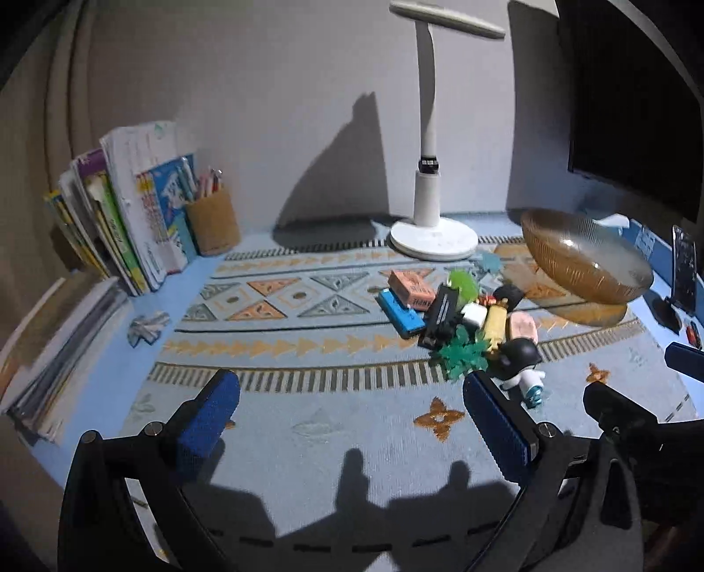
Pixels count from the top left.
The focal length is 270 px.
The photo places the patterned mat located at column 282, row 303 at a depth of 34.5 centimeters.
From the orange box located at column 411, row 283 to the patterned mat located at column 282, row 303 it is 16.6 centimeters.
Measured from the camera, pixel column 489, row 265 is 36.3 centimeters away.
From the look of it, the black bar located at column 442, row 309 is 28.1 centimeters from the camera.
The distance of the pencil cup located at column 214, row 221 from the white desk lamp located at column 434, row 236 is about 40.4 centimeters.
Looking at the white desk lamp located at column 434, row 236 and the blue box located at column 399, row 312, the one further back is the white desk lamp.
